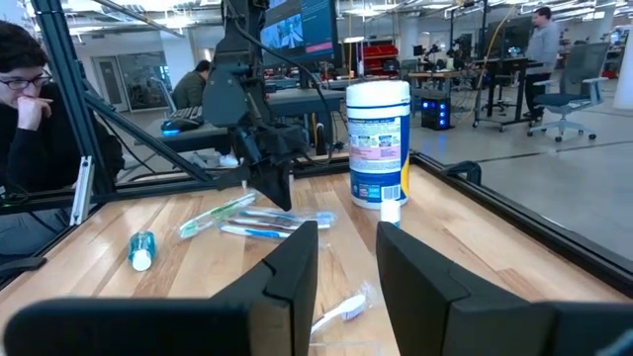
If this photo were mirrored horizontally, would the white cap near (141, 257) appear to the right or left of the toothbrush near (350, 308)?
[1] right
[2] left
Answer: 1
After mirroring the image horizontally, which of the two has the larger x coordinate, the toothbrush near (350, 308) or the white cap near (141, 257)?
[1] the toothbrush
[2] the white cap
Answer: 2
